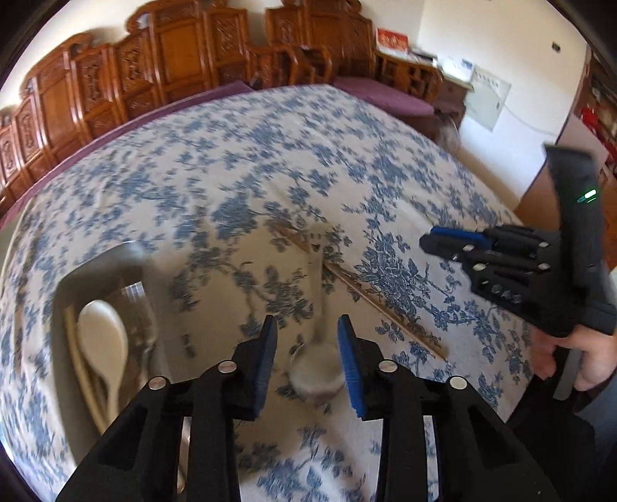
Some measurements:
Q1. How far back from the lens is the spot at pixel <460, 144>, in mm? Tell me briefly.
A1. From the viewpoint of this photo, the spot at pixel <460, 144> is 1355 mm away.

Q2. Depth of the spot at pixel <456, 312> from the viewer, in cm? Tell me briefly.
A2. The distance from the camera to the spot at pixel <456, 312> is 19.8 cm.

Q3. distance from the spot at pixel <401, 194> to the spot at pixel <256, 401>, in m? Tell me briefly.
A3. The distance from the spot at pixel <401, 194> to the spot at pixel <256, 401> is 0.297 m.

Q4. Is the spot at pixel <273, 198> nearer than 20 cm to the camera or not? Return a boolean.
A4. false

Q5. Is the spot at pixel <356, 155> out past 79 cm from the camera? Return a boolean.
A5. false

